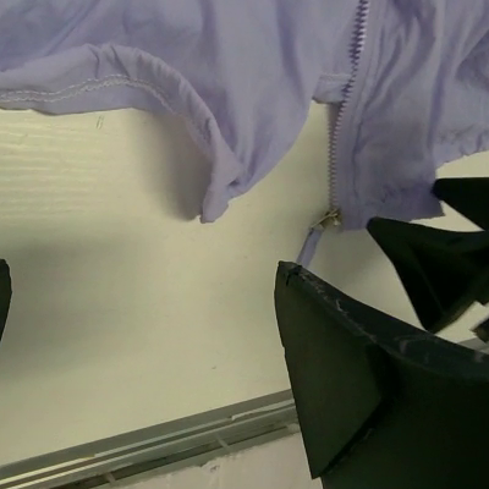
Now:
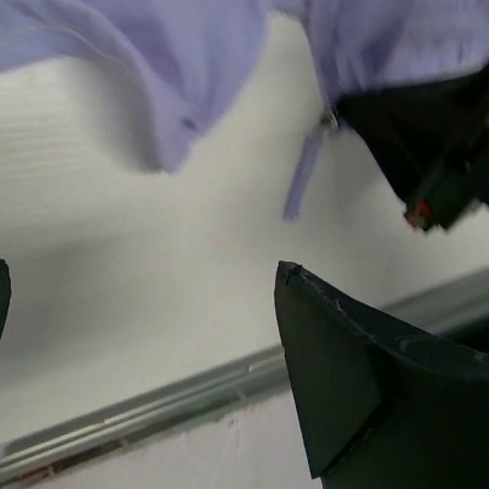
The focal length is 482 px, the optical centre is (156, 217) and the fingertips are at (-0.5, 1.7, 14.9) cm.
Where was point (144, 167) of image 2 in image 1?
[179, 214]
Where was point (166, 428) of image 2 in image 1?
[153, 468]
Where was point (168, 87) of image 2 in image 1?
[228, 148]
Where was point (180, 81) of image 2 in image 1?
[233, 146]
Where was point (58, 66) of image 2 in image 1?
[125, 117]
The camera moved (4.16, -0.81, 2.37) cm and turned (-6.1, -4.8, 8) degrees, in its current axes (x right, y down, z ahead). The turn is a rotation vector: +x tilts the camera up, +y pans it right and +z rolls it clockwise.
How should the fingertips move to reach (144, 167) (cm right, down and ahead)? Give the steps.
In image 1: (179, 214)
Lens distortion: small
Corrected for the turn = (179, 214) rotated by (6.1, 4.8, -8) degrees = (216, 156)
Shift in x = 216 - 144 = 72 px
Pixels from centre = 216 - 156 = 60 px
Depth = (focal length * move right - pixels from centre * move ahead) / shift = (482 * 4.16 - 60 * 2.37) / 72 = (2005.12 - 142.2) / 72 = 1862.92 / 72 = 25.9 cm
Right of the camera = (x - centre x) * depth / focal length = (144 - 156) * 25.9 / 482 = -0.6 cm
Down from the camera = (y - centre y) * depth / focal length = (167 - 217) * 25.9 / 482 = -2.7 cm
Offset = (right, down, depth) - fingertips = (-0.6, -2.7, 25.9) - (-0.5, 1.7, 14.9) = (-0.1, -4.4, 11.0) cm
Between the fingers? no
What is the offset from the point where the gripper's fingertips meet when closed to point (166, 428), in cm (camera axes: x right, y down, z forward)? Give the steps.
In image 1: (153, 468)
Lens distortion: small
Corrected for the turn = (153, 468) rotated by (6.1, 4.8, -8) degrees = (223, 403)
Shift in x = 223 - 166 = 57 px
Pixels from centre = 223 - 156 = 67 px
Depth = (focal length * move right - pixels from centre * move ahead) / shift = (482 * 4.16 - 67 * 2.37) / 57 = (2005.12 - 158.79) / 57 = 1846.33 / 57 = 32.4 cm
Right of the camera = (x - centre x) * depth / focal length = (166 - 156) * 32.4 / 482 = 0.7 cm
Down from the camera = (y - centre y) * depth / focal length = (428 - 217) * 32.4 / 482 = 14.2 cm
Offset = (right, down, depth) - fingertips = (0.7, 14.2, 32.4) - (-0.5, 1.7, 14.9) = (1.2, 12.5, 17.5) cm
Between the fingers? no
